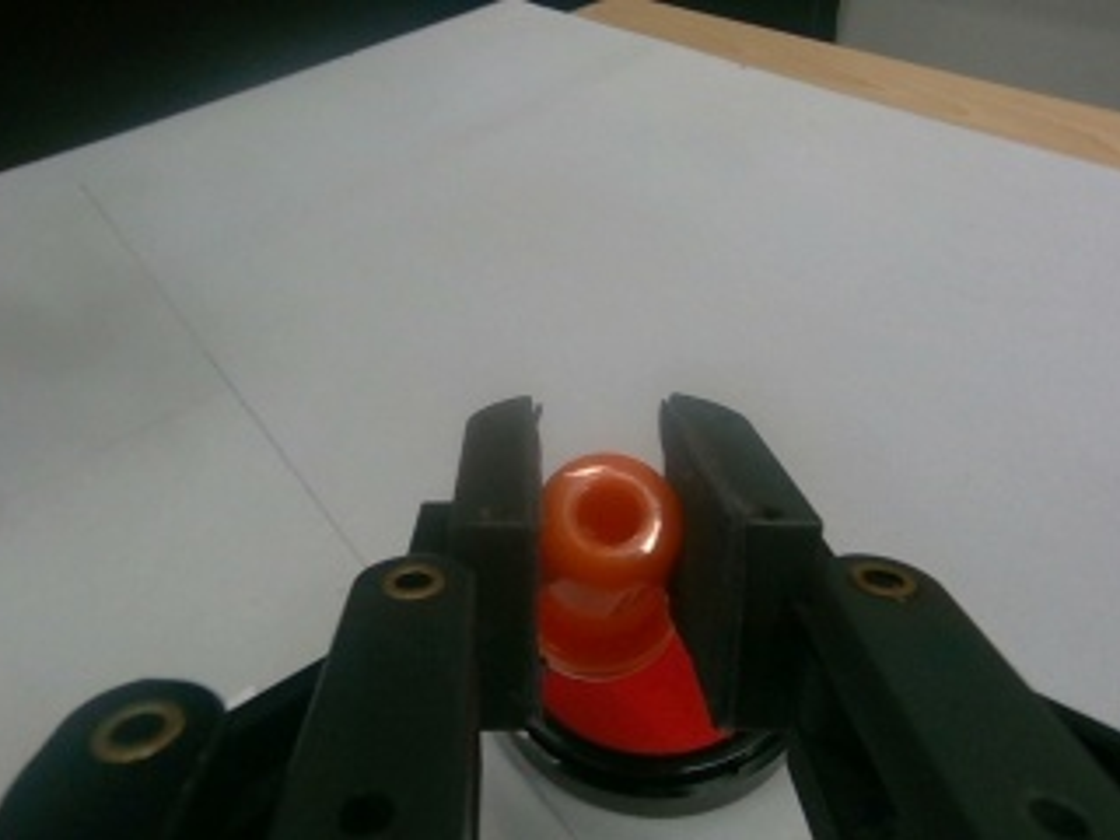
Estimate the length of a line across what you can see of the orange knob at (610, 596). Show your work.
Actual size ≈ 2.8 cm
Endpoints: (610, 456), (610, 677)
Apparent size = 677 - 456 = 221 px
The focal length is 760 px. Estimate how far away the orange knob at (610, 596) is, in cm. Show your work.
Depth = focal length × actual size / apparent size = 760 × 2.8 / 221 = 9.6 cm
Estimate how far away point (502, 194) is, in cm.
31.4
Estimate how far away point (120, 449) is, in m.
0.227
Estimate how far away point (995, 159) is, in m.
0.293
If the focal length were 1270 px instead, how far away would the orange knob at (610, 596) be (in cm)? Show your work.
Depth = focal length × actual size / apparent size = 1270 × 2.8 / 221 = 16.1 cm
